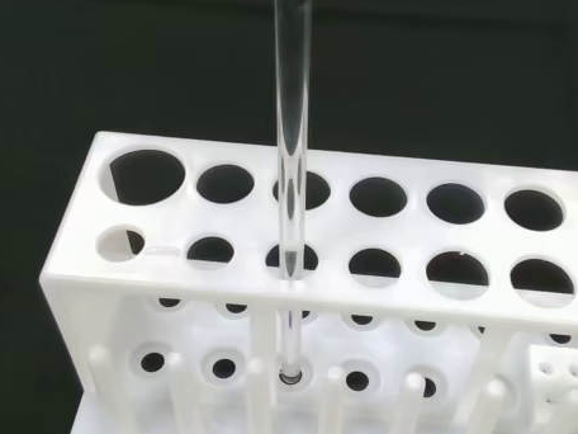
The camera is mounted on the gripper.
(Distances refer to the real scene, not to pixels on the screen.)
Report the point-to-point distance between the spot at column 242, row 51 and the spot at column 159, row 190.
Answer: approx. 5 inches
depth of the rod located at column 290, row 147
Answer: approx. 8 inches
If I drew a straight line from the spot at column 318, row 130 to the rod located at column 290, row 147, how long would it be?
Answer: approx. 9 inches
